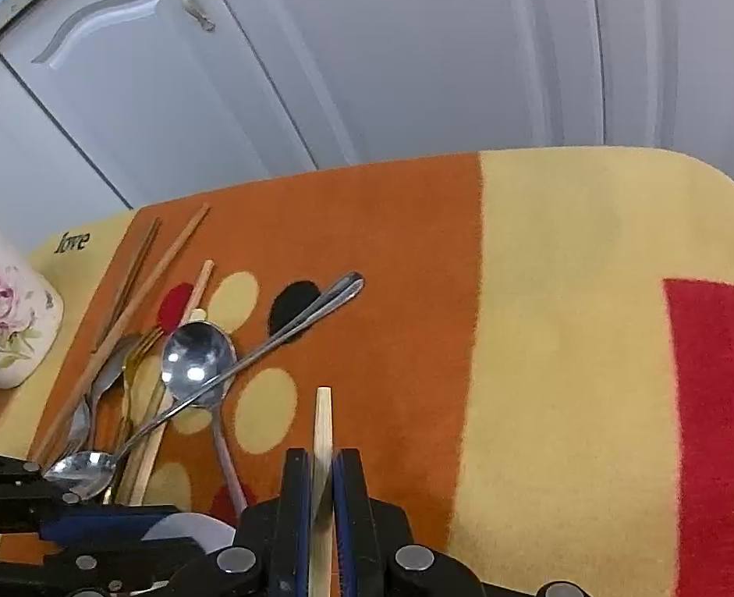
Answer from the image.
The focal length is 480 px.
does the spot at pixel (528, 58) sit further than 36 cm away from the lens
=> yes
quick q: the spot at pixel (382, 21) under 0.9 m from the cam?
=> yes
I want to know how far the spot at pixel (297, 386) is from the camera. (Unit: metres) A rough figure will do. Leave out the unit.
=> 0.21
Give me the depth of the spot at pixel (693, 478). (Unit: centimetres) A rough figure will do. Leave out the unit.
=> 13
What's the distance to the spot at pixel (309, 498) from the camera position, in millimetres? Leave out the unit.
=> 100
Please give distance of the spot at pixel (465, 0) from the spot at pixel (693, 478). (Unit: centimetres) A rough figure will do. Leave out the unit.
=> 53
